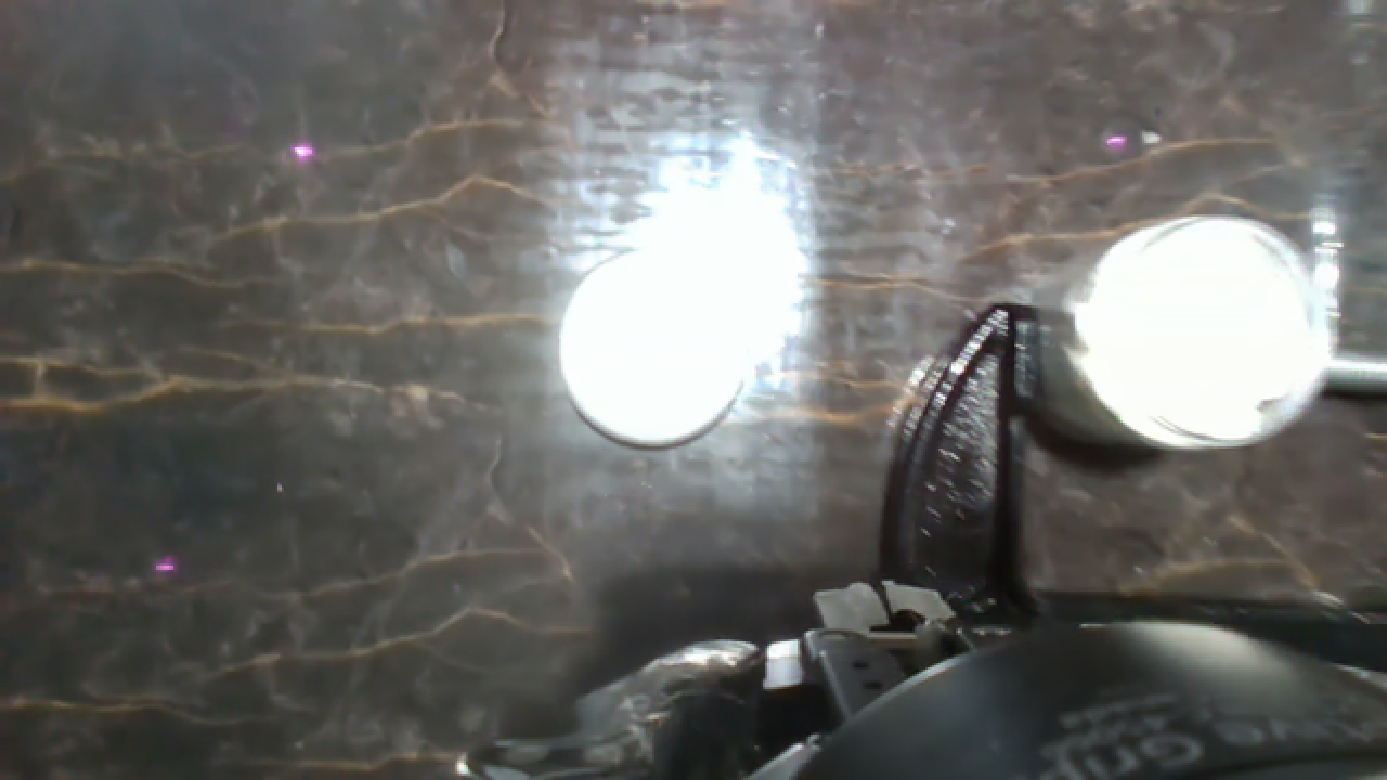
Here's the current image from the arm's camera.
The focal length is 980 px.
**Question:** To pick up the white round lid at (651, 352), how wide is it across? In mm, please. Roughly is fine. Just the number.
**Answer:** 60

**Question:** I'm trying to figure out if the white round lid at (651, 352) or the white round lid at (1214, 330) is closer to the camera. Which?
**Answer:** white round lid at (1214, 330)

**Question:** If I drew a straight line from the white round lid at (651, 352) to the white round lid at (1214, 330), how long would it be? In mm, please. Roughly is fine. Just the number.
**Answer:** 164

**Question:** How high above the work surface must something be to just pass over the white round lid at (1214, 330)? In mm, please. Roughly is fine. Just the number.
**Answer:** 77

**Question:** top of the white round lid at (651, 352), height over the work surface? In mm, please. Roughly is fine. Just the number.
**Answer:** 26

